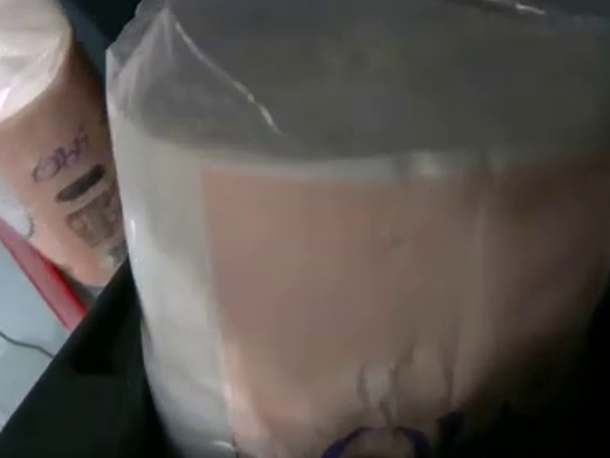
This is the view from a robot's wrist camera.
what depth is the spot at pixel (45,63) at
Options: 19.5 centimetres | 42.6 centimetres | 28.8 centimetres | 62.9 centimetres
19.5 centimetres
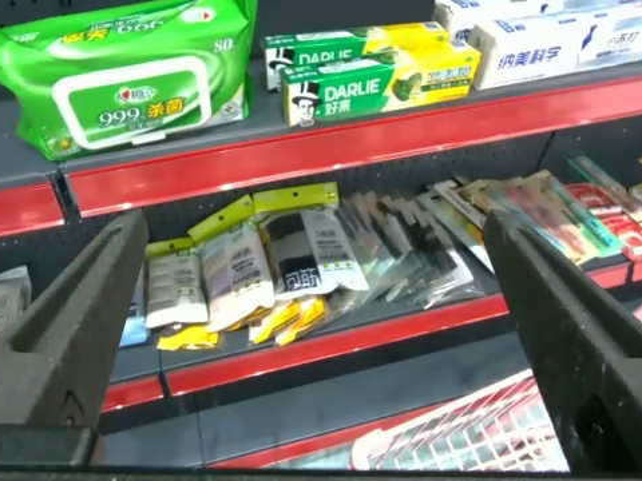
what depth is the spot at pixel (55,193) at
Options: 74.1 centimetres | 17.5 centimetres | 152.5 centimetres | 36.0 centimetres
36.0 centimetres
